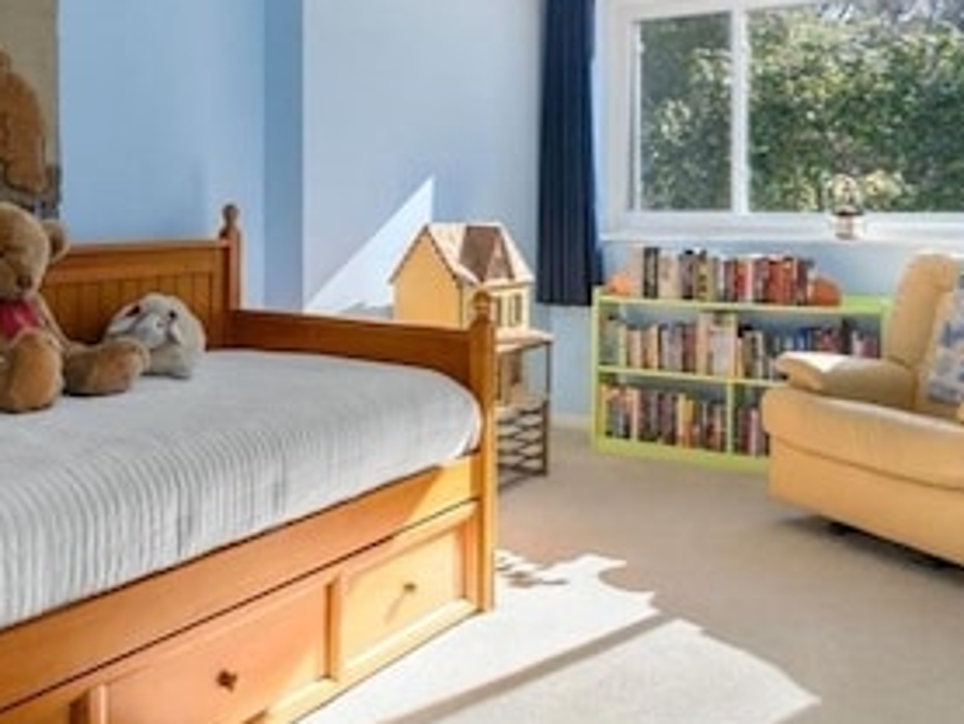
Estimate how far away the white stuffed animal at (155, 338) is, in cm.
292.4
